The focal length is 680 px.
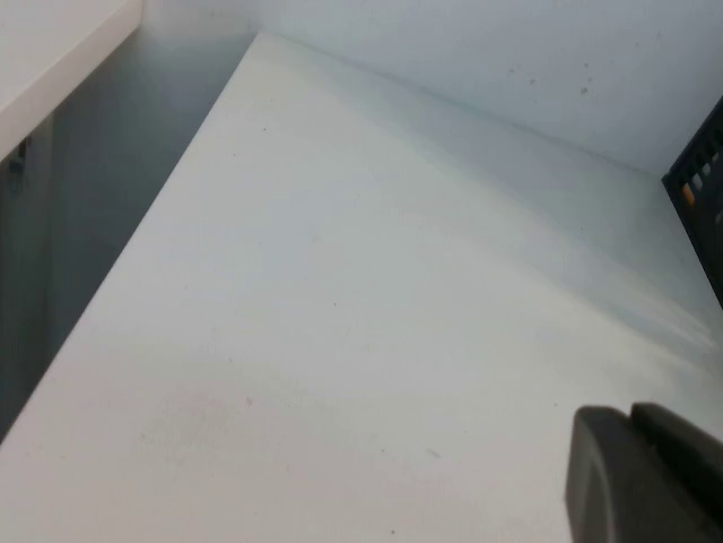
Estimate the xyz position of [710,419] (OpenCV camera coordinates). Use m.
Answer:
(0.195, 0.076, 0.380)

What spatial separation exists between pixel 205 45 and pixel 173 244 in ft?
1.00

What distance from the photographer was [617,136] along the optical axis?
0.59 metres

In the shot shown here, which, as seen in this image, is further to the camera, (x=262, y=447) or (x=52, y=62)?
(x=52, y=62)

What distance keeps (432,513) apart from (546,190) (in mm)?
317

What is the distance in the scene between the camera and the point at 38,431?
243 mm

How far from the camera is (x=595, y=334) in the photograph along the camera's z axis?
1.322 ft

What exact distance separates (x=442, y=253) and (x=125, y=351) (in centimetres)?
20.1

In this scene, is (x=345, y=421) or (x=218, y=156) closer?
(x=345, y=421)

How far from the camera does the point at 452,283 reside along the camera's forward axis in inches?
15.43

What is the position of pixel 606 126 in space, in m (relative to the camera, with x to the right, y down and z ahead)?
(0.213, -0.132, 0.589)

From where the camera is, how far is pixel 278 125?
45.9 cm

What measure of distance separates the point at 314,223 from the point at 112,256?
43.9 cm

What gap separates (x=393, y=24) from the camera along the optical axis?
1.804 ft

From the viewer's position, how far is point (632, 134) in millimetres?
591

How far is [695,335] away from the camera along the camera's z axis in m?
0.44

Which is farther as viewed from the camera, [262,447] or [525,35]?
[525,35]
